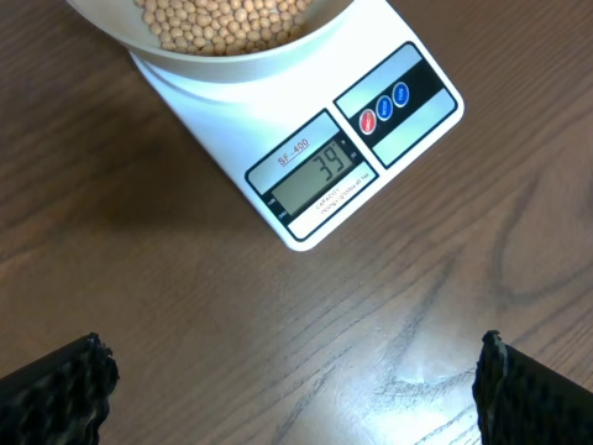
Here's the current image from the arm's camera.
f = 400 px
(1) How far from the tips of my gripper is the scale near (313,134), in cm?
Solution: 18.0 centimetres.
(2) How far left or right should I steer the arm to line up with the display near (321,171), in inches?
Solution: Maybe 0.6 inches right.
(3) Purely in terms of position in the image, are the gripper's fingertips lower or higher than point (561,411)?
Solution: The gripper's fingertips are higher in the image.
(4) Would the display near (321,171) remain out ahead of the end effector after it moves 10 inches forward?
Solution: Nope
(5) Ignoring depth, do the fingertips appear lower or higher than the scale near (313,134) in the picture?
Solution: In the picture, the fingertips appear lower than the scale near (313,134).
